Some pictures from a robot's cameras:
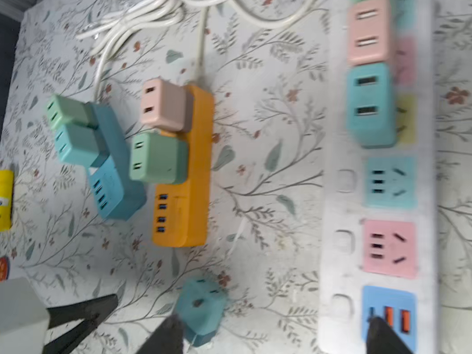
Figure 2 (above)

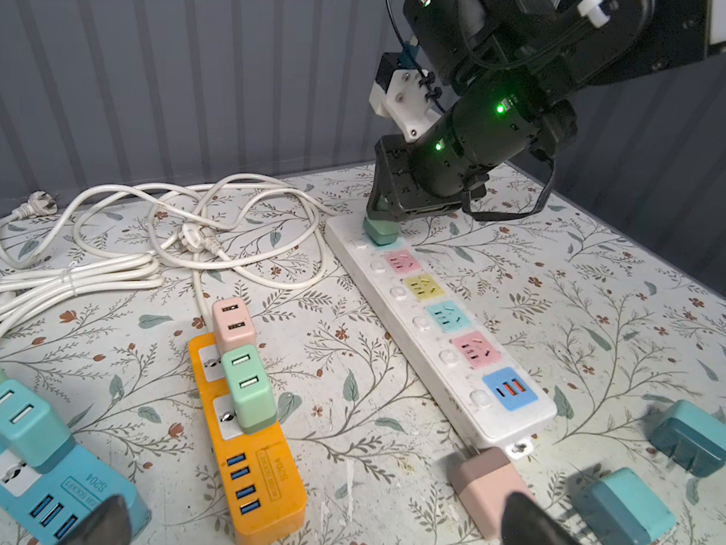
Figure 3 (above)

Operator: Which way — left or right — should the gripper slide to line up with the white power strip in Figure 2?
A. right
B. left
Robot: A. right
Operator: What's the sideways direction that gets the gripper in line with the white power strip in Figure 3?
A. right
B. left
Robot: A. right
